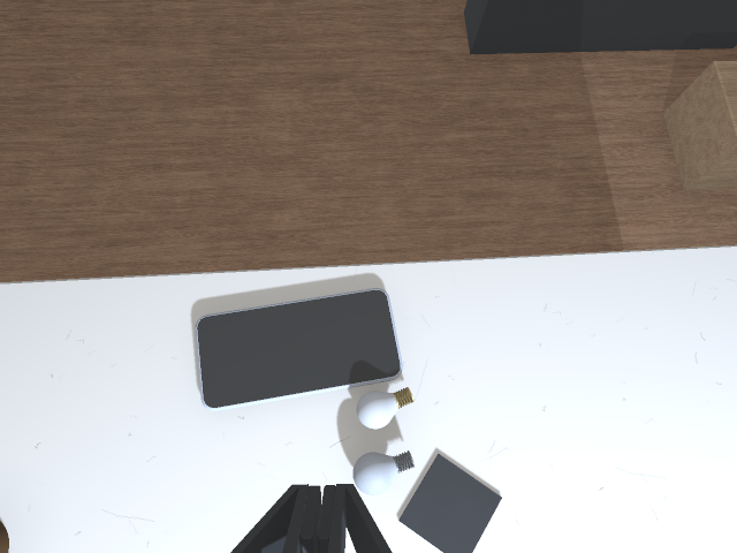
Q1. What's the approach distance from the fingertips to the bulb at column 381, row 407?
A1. The bulb at column 381, row 407 is 24.7 cm ahead.

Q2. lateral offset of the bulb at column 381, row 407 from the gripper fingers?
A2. My estimate is 1.7 cm to the right.

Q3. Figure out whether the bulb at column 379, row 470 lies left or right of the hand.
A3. Should be right.

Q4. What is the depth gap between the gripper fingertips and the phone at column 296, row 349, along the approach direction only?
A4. The phone at column 296, row 349: 27.9 cm.

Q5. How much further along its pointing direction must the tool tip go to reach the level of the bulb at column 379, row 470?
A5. Approximately 22.6 cm.

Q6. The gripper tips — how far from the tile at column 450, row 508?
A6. Something like 29.7 cm.

